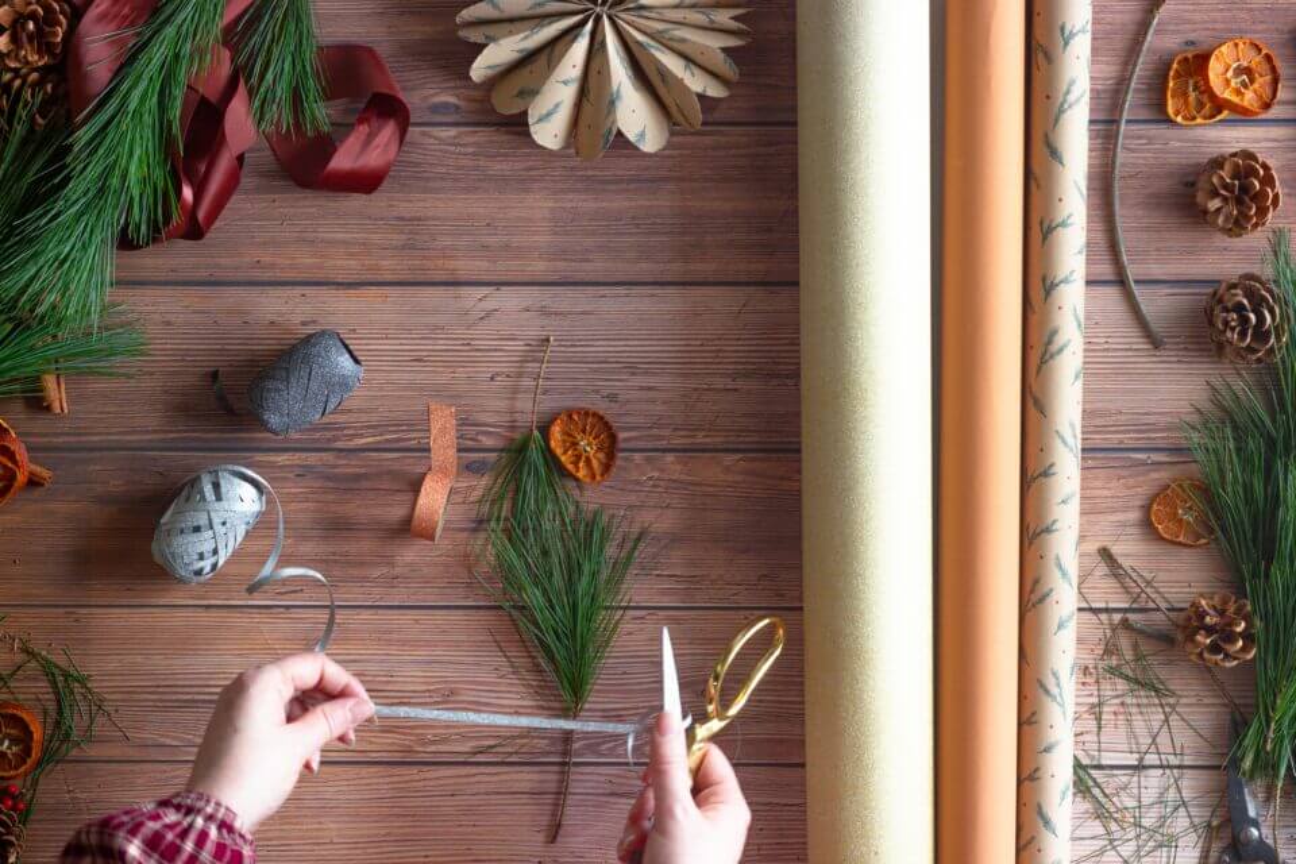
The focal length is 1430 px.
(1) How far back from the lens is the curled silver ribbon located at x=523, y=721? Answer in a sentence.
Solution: The curled silver ribbon located at x=523, y=721 has a depth from the camera of 32.8 in.
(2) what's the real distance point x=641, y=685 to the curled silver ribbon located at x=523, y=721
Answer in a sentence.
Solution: A straight line from point x=641, y=685 to the curled silver ribbon located at x=523, y=721 would be 3.7 in long.
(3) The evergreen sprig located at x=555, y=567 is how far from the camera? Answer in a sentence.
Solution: The evergreen sprig located at x=555, y=567 is at a depth of 34.9 in.
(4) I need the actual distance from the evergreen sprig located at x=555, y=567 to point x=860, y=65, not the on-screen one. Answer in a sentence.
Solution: The direct distance between the evergreen sprig located at x=555, y=567 and point x=860, y=65 works out to 13.7 in.
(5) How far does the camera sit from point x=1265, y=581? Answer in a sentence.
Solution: Relative to the camera, point x=1265, y=581 sits at a depth of 34.2 in.
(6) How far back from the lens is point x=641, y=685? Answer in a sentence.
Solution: From where the picture was taken, point x=641, y=685 is about 35.4 in away.
